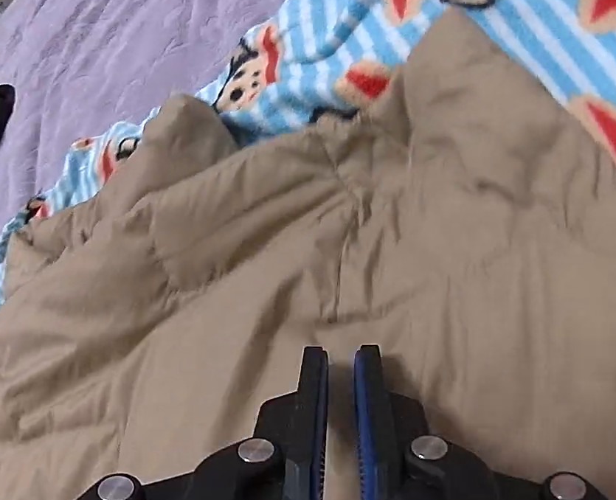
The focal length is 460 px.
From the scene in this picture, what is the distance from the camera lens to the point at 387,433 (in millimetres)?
82

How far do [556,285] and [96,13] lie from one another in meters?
0.625

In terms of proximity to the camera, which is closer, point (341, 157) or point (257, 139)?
point (341, 157)

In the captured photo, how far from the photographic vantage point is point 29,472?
0.189m

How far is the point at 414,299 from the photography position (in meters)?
0.126

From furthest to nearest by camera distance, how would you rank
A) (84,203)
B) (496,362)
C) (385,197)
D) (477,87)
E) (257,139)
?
1. (84,203)
2. (257,139)
3. (385,197)
4. (477,87)
5. (496,362)

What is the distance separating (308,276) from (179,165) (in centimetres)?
10.2

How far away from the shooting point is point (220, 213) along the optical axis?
0.600 ft

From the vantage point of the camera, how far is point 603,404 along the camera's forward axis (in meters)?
0.084

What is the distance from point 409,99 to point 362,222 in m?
0.050

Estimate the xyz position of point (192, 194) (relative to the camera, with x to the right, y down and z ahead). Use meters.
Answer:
(-0.049, -0.024, 0.188)

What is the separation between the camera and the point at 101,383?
188 millimetres

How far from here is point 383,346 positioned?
123 mm

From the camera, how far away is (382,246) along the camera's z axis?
5.62 inches

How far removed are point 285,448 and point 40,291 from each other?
20.4 centimetres

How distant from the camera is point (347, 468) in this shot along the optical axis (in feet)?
0.364

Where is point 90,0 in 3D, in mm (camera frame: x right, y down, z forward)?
(-322, -360, 532)

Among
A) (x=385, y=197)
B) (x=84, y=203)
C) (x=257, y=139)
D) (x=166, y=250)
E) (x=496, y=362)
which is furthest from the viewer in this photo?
(x=84, y=203)

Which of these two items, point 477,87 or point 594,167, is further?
point 477,87

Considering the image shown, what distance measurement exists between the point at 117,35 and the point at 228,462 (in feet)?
1.708

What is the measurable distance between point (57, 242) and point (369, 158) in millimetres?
235

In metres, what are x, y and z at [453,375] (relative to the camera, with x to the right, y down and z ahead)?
(0.037, 0.032, 0.110)

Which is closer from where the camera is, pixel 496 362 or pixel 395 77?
pixel 496 362
